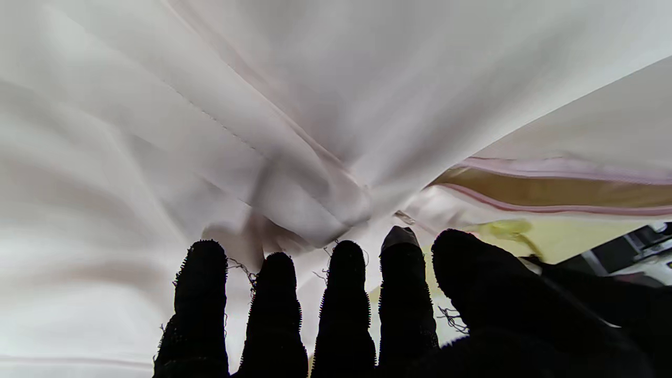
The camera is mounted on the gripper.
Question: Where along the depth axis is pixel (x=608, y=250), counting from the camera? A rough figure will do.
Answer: 7 ft

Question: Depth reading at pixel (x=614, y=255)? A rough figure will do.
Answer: 7 ft

